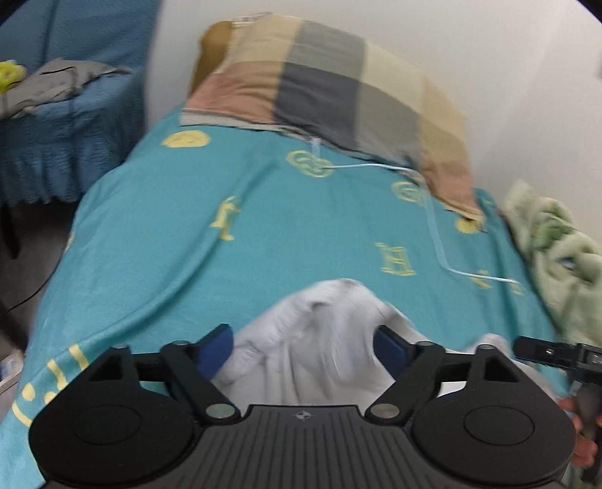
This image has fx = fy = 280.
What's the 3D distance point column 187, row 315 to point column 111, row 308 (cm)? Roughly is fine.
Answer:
5
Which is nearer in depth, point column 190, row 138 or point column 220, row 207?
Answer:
point column 220, row 207
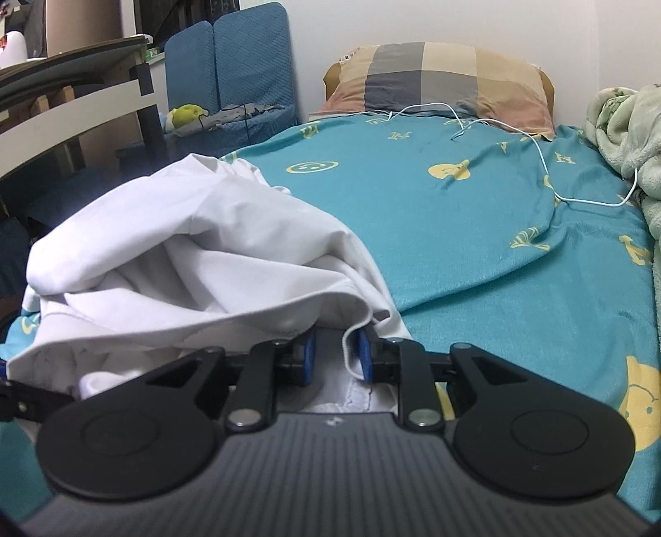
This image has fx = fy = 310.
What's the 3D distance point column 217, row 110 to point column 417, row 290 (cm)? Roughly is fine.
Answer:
139
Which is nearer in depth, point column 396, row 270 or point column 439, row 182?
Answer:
point column 396, row 270
